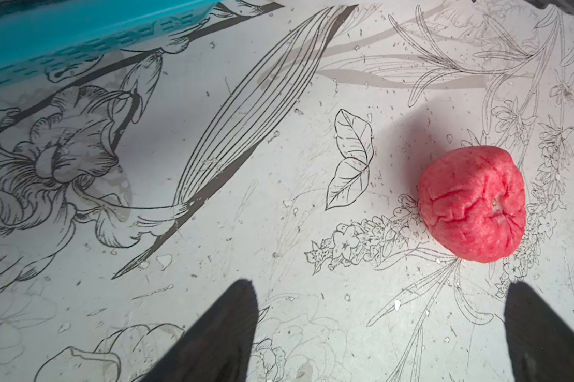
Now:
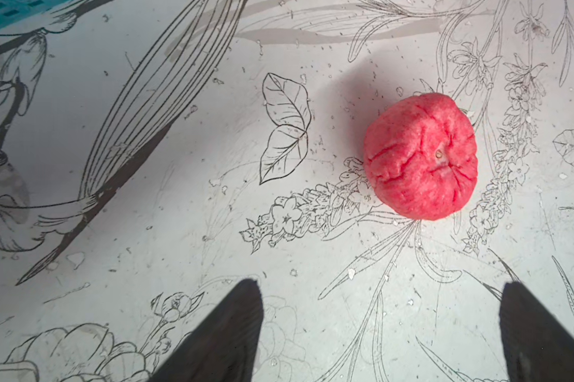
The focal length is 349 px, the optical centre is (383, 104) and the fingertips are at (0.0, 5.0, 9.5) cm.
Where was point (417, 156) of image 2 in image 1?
[480, 202]
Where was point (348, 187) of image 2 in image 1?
[400, 222]
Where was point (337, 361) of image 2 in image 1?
out of view
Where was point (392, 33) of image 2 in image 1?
[446, 85]
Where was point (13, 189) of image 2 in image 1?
[120, 189]
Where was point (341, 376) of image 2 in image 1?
out of view
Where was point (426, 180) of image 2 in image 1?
[487, 225]
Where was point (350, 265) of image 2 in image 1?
[396, 296]
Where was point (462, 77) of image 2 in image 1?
[503, 132]
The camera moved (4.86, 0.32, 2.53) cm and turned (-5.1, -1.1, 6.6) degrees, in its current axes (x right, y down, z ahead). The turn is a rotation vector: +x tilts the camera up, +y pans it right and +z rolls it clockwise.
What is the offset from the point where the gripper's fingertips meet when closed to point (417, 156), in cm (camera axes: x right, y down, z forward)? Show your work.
In image 1: (480, 202)
Lens distortion: small
Corrected for the turn = (480, 202) rotated by (5.1, 1.1, -6.6) degrees = (494, 158)
Shift in x = 494 - 417 = 77 px
Pixels from centre = 494 - 383 = 111 px
Depth = (focal length * move right - pixels from centre * move ahead) / shift = (349 * 4.86 - 111 * 2.53) / 77 = (1696.14 - 280.83) / 77 = 1415.31 / 77 = 18.4 cm
Right of the camera = (x - centre x) * depth / focal length = (417 - 383) * 18.4 / 349 = 1.8 cm
Down from the camera = (y - centre y) * depth / focal length = (156 - 104) * 18.4 / 349 = 2.7 cm
From the fingertips = (right, down, depth) - fingertips = (1.8, 2.7, 18.4) - (0.0, 5.0, 9.5) = (1.8, -2.3, 8.9) cm
Between the fingers? no
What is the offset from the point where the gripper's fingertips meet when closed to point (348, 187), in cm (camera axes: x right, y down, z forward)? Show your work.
In image 1: (400, 222)
Lens distortion: small
Corrected for the turn = (400, 222) rotated by (5.1, 1.1, -6.6) degrees = (418, 185)
Shift in x = 418 - 348 = 70 px
Pixels from centre = 418 - 383 = 35 px
Depth = (focal length * move right - pixels from centre * move ahead) / shift = (349 * 4.86 - 35 * 2.53) / 70 = (1696.14 - 88.55) / 70 = 1607.59 / 70 = 23.0 cm
Right of the camera: about -2.3 cm
Down from the camera: about 5.1 cm
From the fingertips = (right, down, depth) - fingertips = (-2.3, 5.1, 23.0) - (0.0, 5.0, 9.5) = (-2.3, 0.1, 13.5) cm
Between the fingers? no
